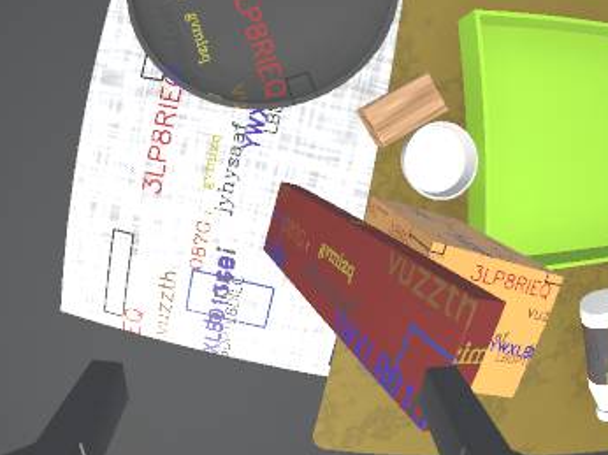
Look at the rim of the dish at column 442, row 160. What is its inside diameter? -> Around 55 millimetres.
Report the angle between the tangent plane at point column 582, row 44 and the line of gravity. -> Around 90°.
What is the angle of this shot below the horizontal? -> Around 78°.
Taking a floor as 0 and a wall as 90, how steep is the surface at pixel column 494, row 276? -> Around 0°.
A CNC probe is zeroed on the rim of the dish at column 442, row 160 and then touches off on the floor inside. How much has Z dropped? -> Around 18 millimetres.
